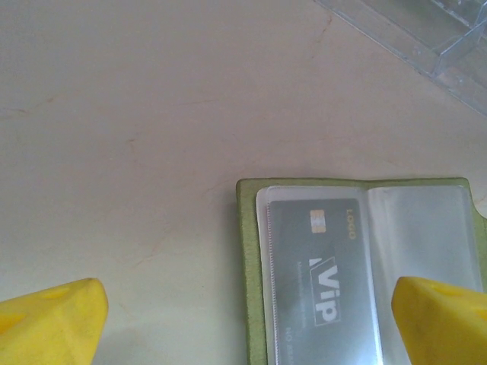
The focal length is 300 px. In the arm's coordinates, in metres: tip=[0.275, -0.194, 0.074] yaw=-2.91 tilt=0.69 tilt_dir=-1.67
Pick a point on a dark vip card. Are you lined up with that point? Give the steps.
Dark vip card: at (325, 309)
Where the gripper would land if it went straight down: (218, 274)
Error right in the picture ≈ 0.048 m
Error up in the picture ≈ -0.017 m
Picture right, in the arm's axes = (cos(yaw), sin(yaw)) = (cos(-2.91), sin(-2.91)) = (-0.973, -0.230)
Picture up, in the arm's axes = (-sin(yaw), cos(yaw)) = (0.230, -0.973)
Move = error right × picture right + error up × picture up = 0.048 × (-0.973, -0.230) + (-0.017) × (0.230, -0.973) = (-0.051, 0.006) m
Goal = tip + move = (0.275, -0.194) + (-0.051, 0.006) = (0.224, -0.188) m
Length of the move = √((-0.051)² + 0.006²) = 0.051 m
Lined up (within 0.02 m)? 0.051 ≥ 0.02, so no
